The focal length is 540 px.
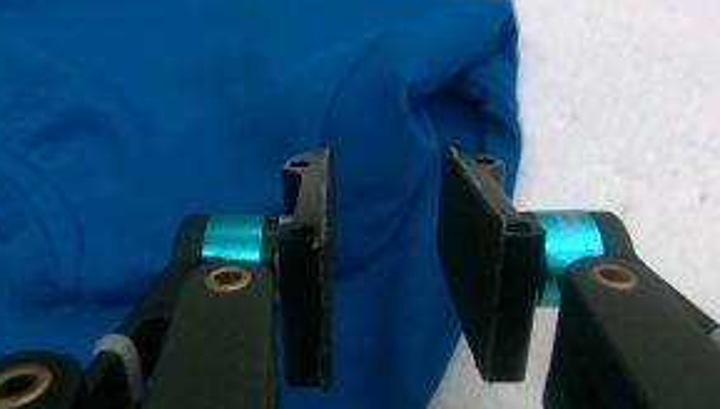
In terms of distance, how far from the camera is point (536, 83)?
16.7 centimetres

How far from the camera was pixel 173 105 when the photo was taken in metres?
0.179

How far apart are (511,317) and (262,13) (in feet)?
0.488

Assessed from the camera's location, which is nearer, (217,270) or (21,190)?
(217,270)

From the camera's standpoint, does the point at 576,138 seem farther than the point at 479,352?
Yes

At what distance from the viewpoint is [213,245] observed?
0.275ft

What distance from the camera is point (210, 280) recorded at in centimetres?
7.0

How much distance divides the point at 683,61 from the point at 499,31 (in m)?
0.055

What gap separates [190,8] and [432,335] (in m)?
0.152

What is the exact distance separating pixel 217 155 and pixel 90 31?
0.091 meters

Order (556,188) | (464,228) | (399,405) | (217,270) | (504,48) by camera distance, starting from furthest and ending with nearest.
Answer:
(504,48)
(556,188)
(399,405)
(464,228)
(217,270)

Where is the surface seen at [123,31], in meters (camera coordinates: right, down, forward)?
(-0.091, -0.067, 0.203)

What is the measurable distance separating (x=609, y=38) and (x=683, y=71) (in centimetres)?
2.4

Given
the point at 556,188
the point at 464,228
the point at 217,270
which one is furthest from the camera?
the point at 556,188

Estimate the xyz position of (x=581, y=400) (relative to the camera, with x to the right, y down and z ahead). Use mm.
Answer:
(27, 24, 68)

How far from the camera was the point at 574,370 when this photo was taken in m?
0.070

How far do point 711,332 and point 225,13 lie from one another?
0.587ft

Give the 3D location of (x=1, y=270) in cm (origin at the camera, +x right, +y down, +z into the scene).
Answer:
(-10.3, 1.9, 15.0)

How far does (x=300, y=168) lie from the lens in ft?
0.332

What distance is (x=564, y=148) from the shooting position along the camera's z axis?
153mm

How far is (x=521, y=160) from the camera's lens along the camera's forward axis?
0.152 metres

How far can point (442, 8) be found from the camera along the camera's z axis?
0.174m

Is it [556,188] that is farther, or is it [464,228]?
[556,188]
